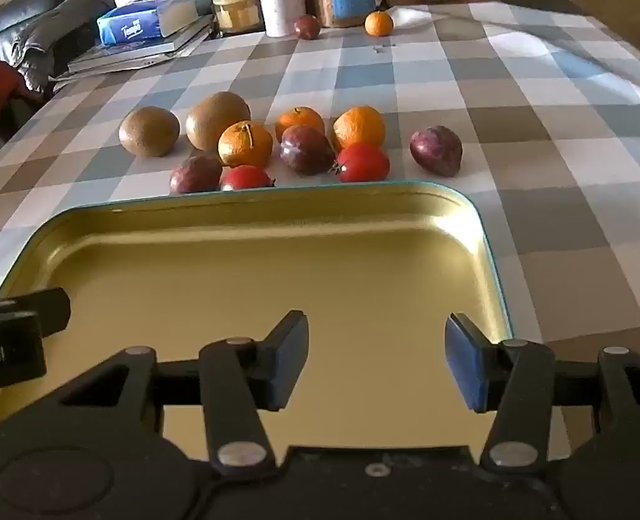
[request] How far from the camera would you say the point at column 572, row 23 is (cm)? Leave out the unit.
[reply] 55.0
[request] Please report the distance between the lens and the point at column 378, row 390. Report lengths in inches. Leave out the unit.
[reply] 8.6
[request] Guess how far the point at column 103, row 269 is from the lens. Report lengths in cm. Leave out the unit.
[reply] 30.9
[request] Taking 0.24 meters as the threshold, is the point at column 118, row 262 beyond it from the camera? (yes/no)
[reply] Yes
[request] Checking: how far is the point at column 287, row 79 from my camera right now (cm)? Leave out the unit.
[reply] 50.7
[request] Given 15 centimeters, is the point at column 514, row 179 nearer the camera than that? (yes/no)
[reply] No
